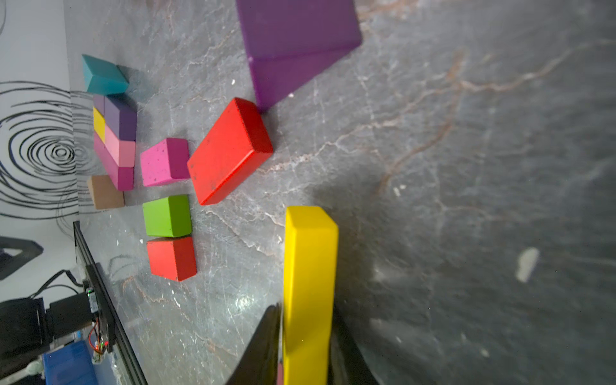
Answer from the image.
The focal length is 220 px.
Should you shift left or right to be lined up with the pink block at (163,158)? left
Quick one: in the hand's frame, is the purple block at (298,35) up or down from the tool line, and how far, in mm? 100 mm up
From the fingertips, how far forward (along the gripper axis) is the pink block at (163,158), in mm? roughly 89 mm
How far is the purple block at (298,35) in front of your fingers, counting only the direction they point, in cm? roughly 3.0 cm
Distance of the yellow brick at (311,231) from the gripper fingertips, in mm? roughly 49 mm
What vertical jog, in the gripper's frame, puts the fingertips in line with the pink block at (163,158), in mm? 37 mm up
